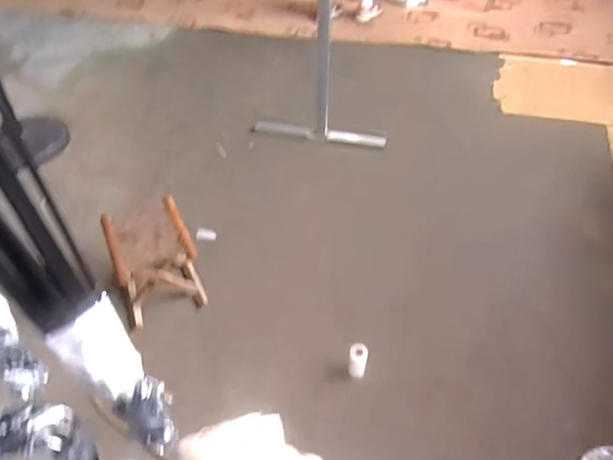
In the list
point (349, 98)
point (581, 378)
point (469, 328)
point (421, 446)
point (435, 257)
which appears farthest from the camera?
point (349, 98)

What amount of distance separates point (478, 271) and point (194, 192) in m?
1.15

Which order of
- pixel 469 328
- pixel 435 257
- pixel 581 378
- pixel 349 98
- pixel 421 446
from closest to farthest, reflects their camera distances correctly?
pixel 421 446
pixel 581 378
pixel 469 328
pixel 435 257
pixel 349 98

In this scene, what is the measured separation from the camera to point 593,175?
202.4cm

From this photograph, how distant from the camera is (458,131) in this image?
229.4 centimetres

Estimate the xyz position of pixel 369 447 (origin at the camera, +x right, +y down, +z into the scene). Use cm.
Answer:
(17.6, 61.0, 141.9)

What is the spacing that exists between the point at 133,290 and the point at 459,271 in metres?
1.17

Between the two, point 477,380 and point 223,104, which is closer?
point 477,380

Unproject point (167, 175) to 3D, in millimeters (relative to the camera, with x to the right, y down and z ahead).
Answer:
(-584, -227, 2097)

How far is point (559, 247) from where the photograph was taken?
73.79 inches

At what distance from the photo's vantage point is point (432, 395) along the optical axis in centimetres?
161.1

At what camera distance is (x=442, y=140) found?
2.24 meters

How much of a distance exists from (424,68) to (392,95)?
35.0 centimetres

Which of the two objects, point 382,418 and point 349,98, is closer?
point 382,418

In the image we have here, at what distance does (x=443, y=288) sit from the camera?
187.4 cm

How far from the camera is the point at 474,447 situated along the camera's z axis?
4.802 feet

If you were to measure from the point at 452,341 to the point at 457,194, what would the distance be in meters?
0.63

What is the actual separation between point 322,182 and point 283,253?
402 millimetres

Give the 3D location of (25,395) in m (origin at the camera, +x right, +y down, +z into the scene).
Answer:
(-0.473, 0.279, 0.835)

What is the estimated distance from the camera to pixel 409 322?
1806 mm

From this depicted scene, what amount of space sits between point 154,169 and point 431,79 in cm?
140.2

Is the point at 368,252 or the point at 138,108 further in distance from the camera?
the point at 138,108

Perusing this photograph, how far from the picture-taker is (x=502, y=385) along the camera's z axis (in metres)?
1.62
